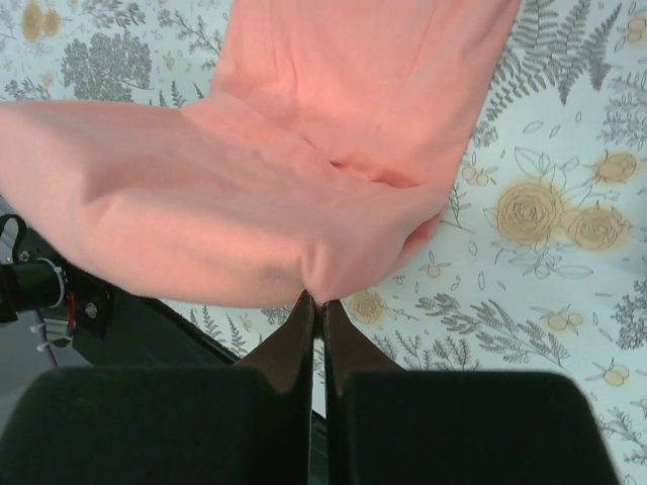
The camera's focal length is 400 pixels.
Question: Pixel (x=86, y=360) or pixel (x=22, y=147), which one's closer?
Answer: pixel (x=22, y=147)

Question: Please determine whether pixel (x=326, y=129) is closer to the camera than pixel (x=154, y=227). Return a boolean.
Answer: false

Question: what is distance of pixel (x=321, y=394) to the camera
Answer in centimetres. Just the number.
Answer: 4.1

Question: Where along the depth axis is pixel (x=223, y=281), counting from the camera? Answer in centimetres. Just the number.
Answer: 16.3

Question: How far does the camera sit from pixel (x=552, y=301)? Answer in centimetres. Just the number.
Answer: 26.9

